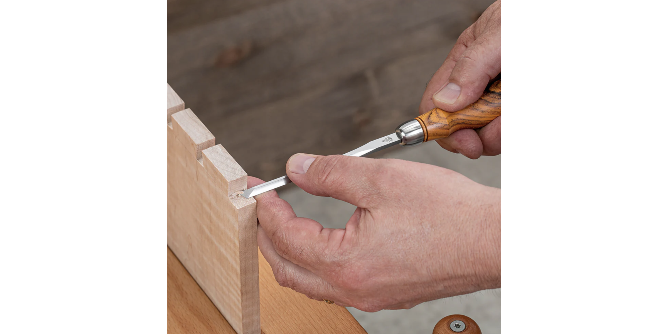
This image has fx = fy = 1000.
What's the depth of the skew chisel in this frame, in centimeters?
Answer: ~68.9 centimetres
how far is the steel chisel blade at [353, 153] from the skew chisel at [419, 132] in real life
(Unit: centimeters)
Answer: ~5.0 centimetres
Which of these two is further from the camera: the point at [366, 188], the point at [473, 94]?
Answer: The point at [473, 94]
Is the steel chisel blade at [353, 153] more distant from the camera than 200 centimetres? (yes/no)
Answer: No
